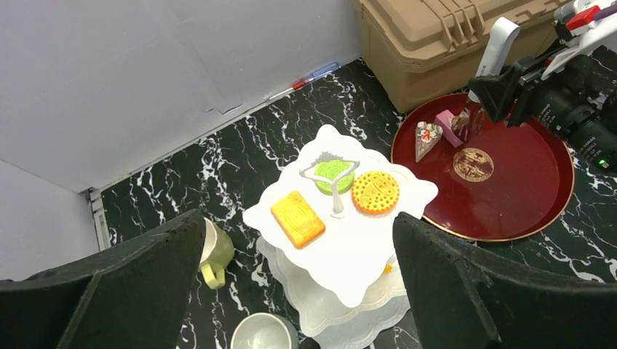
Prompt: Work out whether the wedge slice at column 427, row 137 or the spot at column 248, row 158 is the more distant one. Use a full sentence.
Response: Given the wedge slice at column 427, row 137 and the spot at column 248, row 158, the farther one from the lens is the spot at column 248, row 158.

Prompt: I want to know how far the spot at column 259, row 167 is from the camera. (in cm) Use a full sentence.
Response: The depth of the spot at column 259, row 167 is 66.5 centimetres.

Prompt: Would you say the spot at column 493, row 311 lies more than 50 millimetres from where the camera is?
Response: yes

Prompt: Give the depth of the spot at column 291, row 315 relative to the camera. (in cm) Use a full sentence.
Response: The spot at column 291, row 315 appears at a camera distance of 53.1 centimetres.

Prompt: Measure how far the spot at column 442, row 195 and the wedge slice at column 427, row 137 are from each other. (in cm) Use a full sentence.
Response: The Euclidean distance from the spot at column 442, row 195 to the wedge slice at column 427, row 137 measures 10.9 centimetres.

